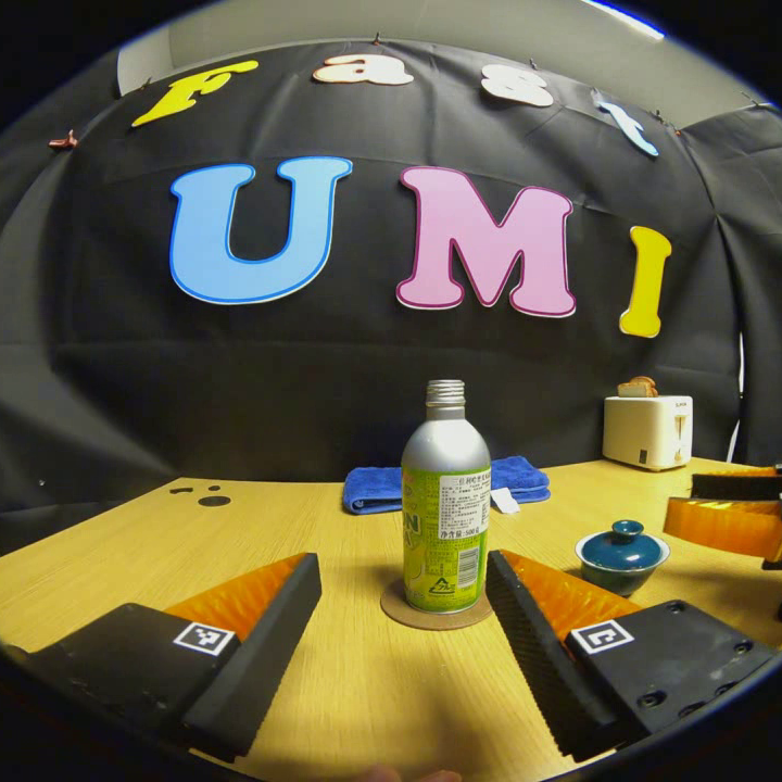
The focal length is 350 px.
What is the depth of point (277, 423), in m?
0.560
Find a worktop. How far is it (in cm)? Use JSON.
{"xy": [142, 542], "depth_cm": 29.6}
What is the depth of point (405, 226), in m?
0.537
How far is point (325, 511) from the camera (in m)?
0.470
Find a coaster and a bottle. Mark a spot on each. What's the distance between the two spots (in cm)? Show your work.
Coaster: at (440, 620), depth ≈ 21.7 cm
Bottle: at (448, 500), depth ≈ 22.1 cm
Offset in the image plane ≈ 11.9 cm
Depth offset = 22.1 - 21.7 = 0.4 cm
Distance = √(offset in the image plane² + depth offset²) = √(11.9² + 0.4²) = 11.9 cm
